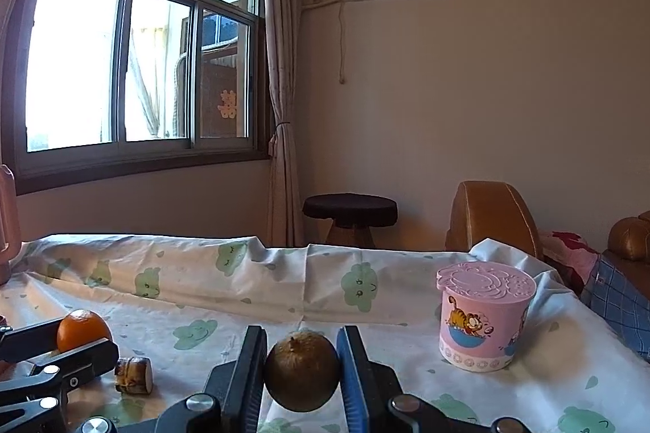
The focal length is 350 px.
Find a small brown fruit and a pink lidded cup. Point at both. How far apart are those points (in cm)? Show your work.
Small brown fruit: at (302, 371), depth ≈ 10.2 cm
Pink lidded cup: at (485, 314), depth ≈ 27.2 cm
Difference in the image plane ≈ 16.5 cm
Depth difference = 27.2 − 10.2 = 17.0 cm
Total distance = √(difference in the image plane² + depth difference²) = √(16.5² + 17.0²) = 23.7 cm
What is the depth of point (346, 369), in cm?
10.2
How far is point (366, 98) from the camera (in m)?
2.37
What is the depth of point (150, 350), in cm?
33.1
